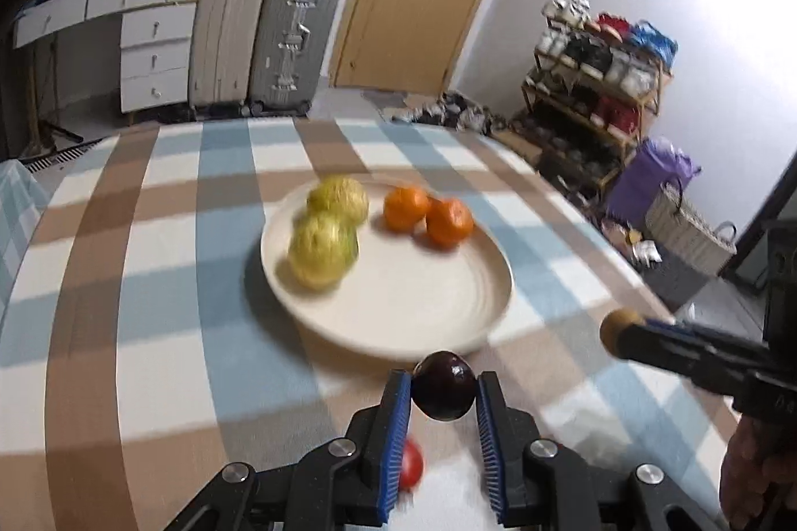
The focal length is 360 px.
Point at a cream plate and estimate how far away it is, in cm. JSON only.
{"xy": [441, 307], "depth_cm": 27.4}
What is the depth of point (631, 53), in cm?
115.4
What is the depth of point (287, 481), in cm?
6.9
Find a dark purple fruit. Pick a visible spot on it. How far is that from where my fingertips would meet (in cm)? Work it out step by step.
Where the fingertips would meet: at (442, 380), depth ~ 13.1 cm
Dark purple fruit: at (444, 393), depth ~ 11.6 cm
Ahead = object depth - fingertip depth = 11.6 - 13.1 = -1.5 cm
Right of the fingertips ~ 0.1 cm
Down from the fingertips ~ 0.1 cm
Distance = sqrt(ahead**2 + right**2 + down**2) = sqrt((-1.5)**2 + 0.1**2 + 0.1**2) = 1.5 cm
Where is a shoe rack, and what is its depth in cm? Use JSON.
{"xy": [601, 96], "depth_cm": 138.5}
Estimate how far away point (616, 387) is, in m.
0.278
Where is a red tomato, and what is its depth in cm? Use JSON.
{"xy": [411, 465], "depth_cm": 16.1}
